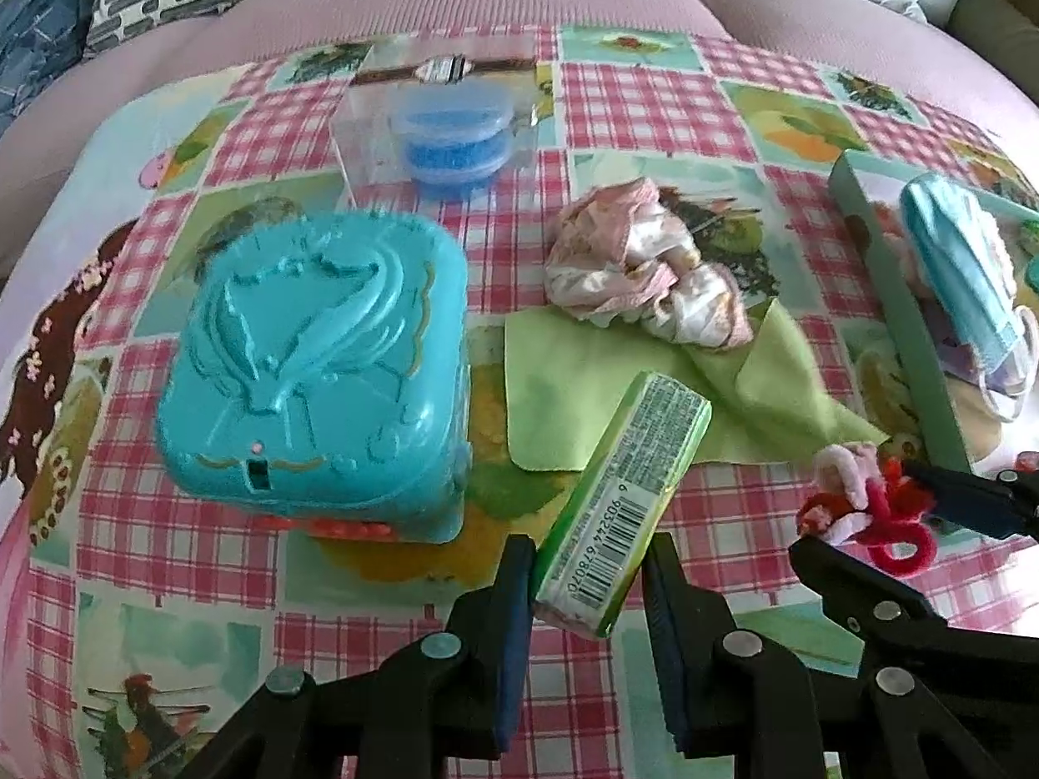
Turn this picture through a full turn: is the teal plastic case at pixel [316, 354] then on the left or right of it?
left
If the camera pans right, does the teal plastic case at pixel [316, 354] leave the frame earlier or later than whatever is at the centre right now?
earlier
